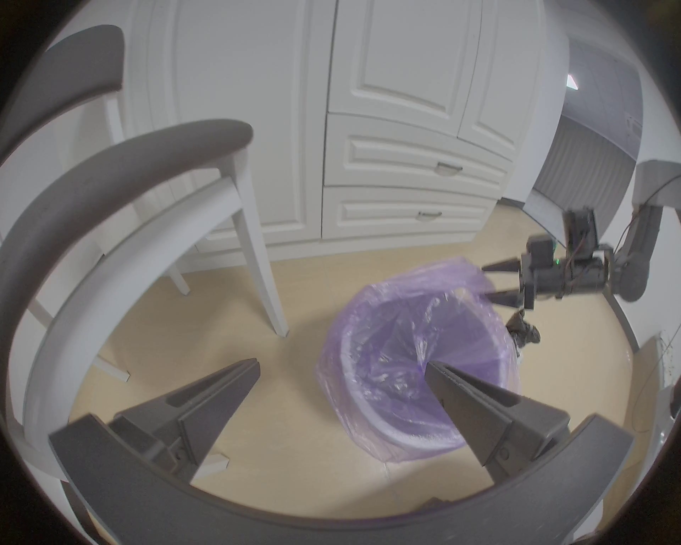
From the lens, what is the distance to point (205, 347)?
0.391 meters

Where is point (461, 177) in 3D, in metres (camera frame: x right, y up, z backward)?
(0.422, 0.331, -0.521)

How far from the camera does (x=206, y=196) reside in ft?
0.462

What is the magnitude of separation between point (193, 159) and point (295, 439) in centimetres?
45.5

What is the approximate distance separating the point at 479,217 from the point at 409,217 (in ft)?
1.338

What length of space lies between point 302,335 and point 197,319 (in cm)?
31.4

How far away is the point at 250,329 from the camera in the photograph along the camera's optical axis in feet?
1.457

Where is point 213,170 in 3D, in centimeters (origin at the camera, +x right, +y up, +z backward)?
(-30.1, 24.5, -35.2)

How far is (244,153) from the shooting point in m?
0.159

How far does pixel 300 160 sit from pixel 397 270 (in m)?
0.470

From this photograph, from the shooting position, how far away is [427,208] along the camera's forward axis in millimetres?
603

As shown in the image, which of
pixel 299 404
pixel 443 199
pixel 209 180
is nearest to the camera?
pixel 299 404

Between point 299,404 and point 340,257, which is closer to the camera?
point 299,404

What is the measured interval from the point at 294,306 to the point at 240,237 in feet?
1.039

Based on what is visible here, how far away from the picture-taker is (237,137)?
0.122 metres

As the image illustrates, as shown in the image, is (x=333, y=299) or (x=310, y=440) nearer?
(x=310, y=440)

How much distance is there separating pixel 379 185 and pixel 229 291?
0.554 meters

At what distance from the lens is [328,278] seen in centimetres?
59.2

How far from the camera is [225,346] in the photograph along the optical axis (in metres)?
0.402

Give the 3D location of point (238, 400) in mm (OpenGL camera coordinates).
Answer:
(-50, -63, -72)

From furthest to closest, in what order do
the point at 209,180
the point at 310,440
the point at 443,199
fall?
the point at 443,199, the point at 209,180, the point at 310,440

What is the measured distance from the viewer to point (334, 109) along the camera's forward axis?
0.327 metres

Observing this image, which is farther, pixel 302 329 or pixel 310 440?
pixel 302 329
